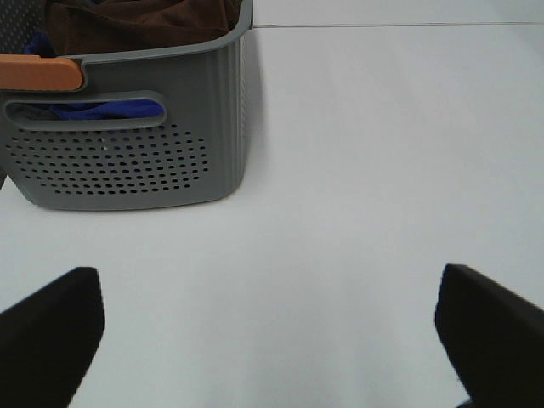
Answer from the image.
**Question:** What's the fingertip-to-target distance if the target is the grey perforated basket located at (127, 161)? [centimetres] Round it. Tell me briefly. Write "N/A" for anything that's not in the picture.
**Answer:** The distance from the fingertips to the grey perforated basket located at (127, 161) is 29 cm.

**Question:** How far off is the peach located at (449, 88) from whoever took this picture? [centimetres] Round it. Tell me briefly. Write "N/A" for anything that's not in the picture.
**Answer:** N/A

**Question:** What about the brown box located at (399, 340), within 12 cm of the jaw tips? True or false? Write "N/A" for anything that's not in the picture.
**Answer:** N/A

